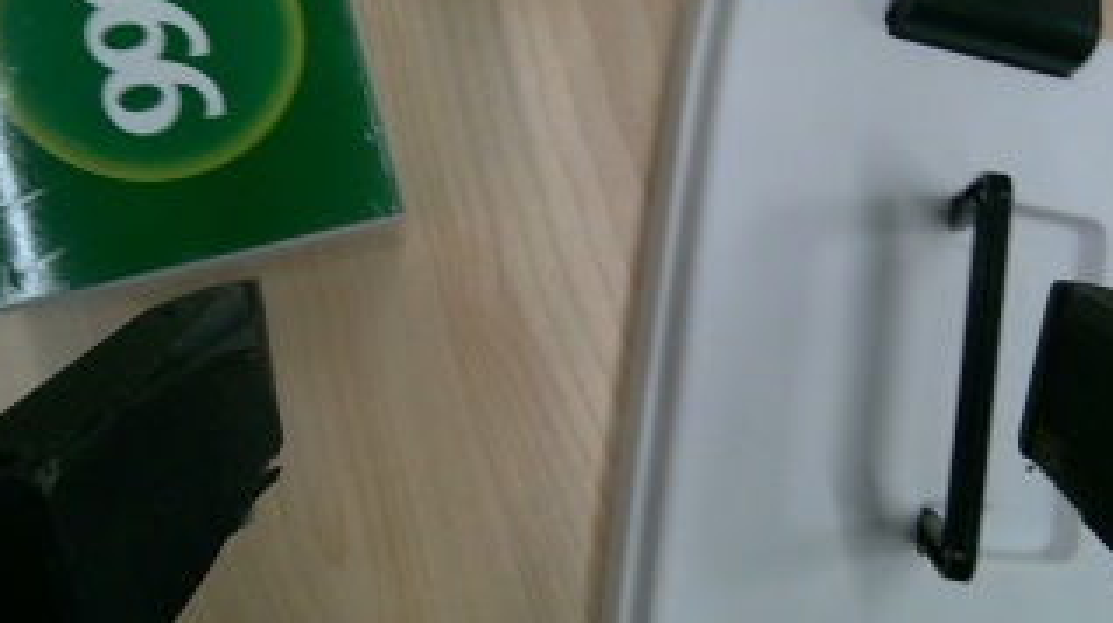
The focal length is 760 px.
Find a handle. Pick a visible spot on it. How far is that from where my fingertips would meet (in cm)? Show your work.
Where the fingertips would meet: pixel (646, 306), depth: about 11.2 cm
Handle: pixel (981, 204), depth: about 19.7 cm
Forward = object depth - fingertip depth = 19.7 - 11.2 = 8.5 cm
Right of the fingertips: about 9.4 cm
Down from the fingertips: about -2.1 cm
Total distance = sqrt(forward^2 + right^2 + down^2) = sqrt(8.5^2 + 9.4^2 + (-2.1)^2) = 12.8 cm
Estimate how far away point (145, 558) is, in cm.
6.5
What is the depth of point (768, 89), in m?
0.219
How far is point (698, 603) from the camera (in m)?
0.210
